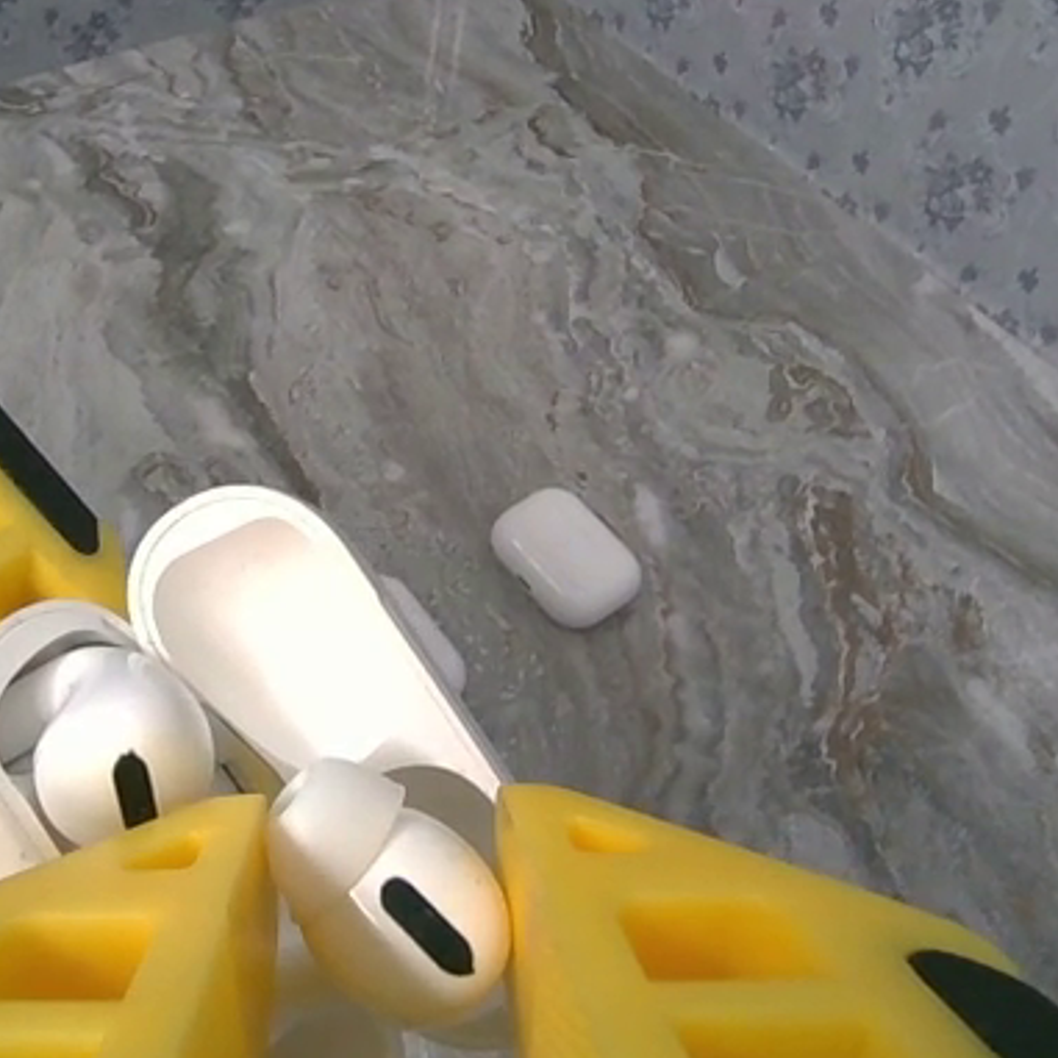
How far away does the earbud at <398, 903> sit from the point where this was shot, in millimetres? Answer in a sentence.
From where the picture was taken, the earbud at <398, 903> is about 84 millimetres away.

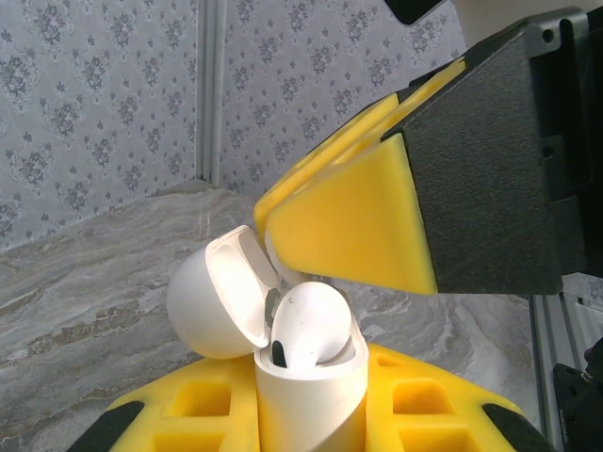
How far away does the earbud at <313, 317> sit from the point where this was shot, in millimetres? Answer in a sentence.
From where the picture was taken, the earbud at <313, 317> is about 66 millimetres away.

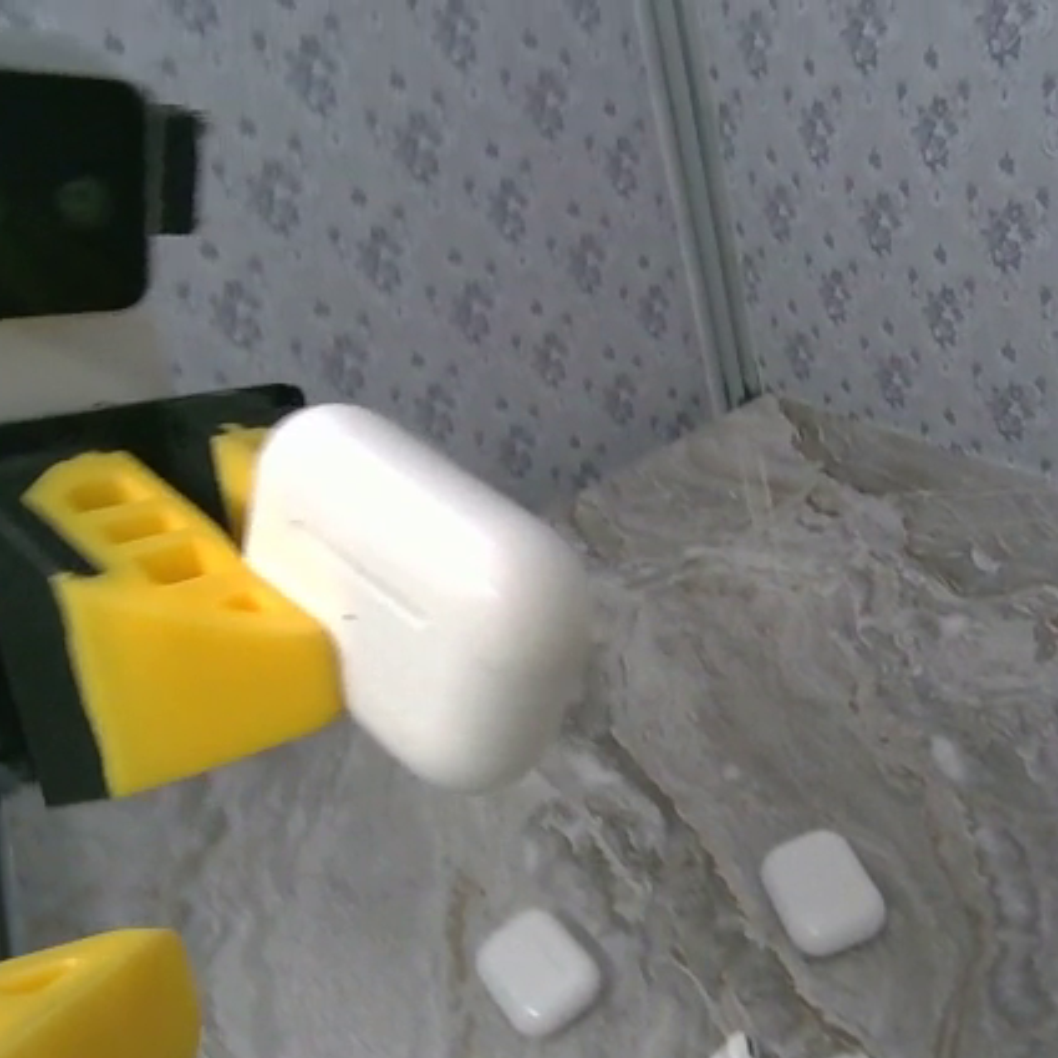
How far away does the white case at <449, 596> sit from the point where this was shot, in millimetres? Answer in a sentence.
From where the picture was taken, the white case at <449, 596> is about 126 millimetres away.

